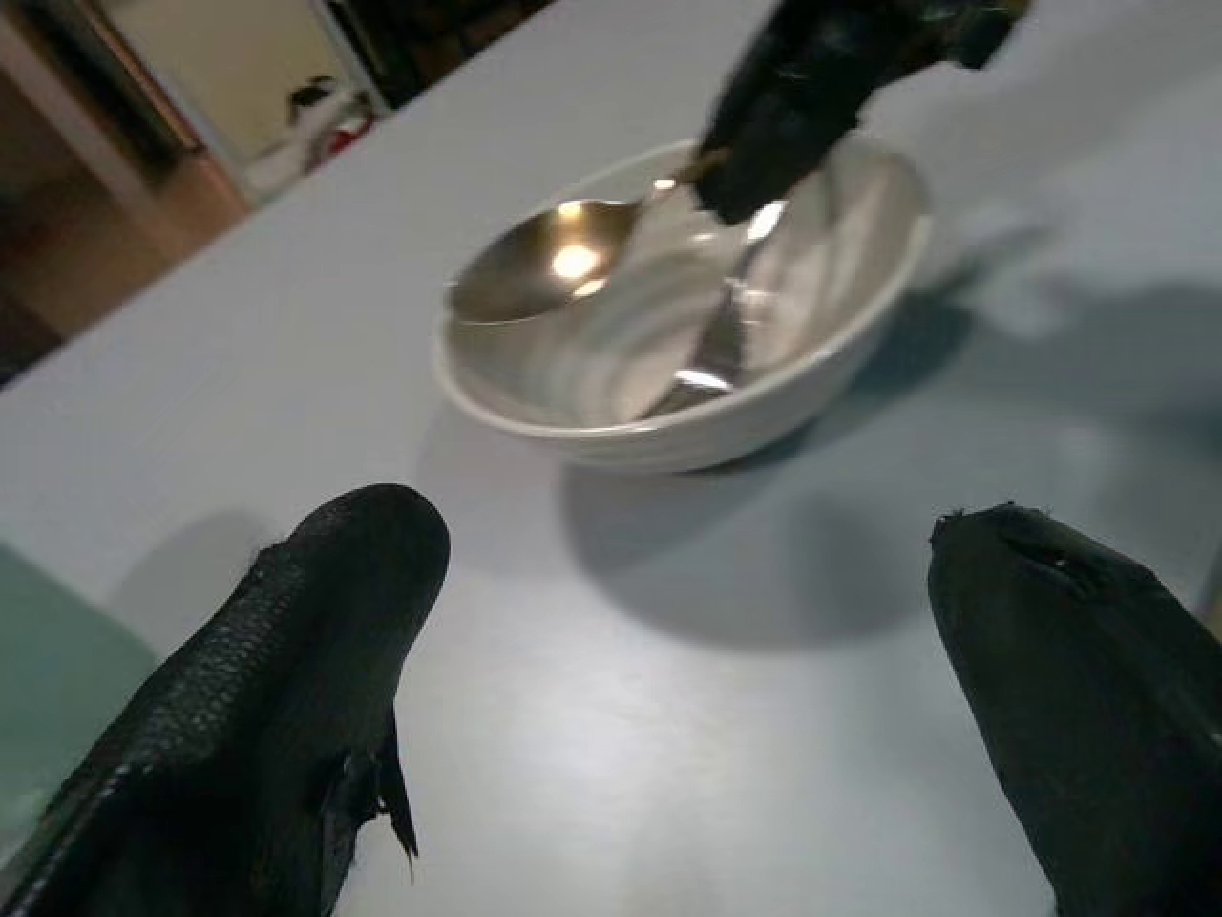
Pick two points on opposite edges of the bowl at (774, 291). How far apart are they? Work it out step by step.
Physical size: about 13.2 cm
Edge pixels: (505, 433), (929, 210)
Size in pixels = sqrt((929 - 505)^2 + (433 - 210)^2) = 479 px
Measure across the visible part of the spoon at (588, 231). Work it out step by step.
Physical size: about 2.9 cm
Edge pixels: (575, 201), (608, 274)
Size in pixels = sqrt((608 - 575)^2 + (274 - 201)^2) = 80 px
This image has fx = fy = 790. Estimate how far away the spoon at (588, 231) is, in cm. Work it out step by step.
Depth = focal length * physical size / size in pixels = 790 * 2.9 / 80 = 28.6 cm
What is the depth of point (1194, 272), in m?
0.251
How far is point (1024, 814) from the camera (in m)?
0.082
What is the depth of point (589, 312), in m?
0.310
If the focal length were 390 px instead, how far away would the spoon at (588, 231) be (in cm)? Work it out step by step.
Depth = focal length * physical size / size in pixels = 390 * 2.9 / 80 = 14.1 cm
